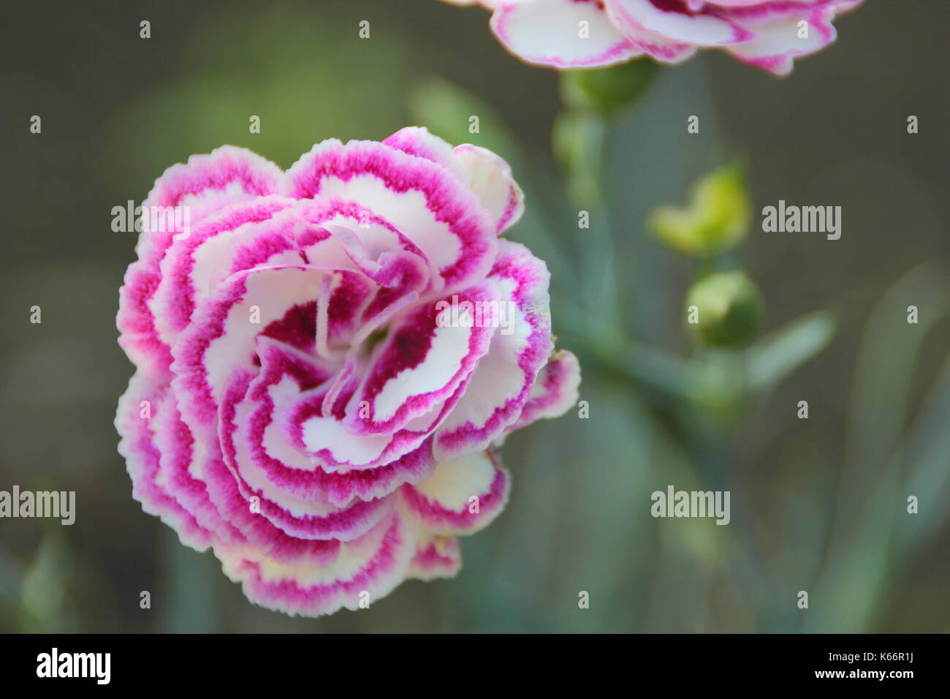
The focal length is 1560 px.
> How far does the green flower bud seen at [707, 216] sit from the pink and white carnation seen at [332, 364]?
2.4 in
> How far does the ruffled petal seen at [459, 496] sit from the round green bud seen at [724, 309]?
1.7 in
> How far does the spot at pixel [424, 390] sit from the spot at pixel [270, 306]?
0.7 in
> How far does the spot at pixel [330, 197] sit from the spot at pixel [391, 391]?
0.8 in
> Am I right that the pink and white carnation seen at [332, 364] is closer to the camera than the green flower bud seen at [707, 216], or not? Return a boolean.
true
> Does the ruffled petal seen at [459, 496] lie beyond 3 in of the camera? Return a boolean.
true
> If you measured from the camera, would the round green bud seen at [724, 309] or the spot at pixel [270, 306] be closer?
the spot at pixel [270, 306]
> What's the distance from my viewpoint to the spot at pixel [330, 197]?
6.1 in
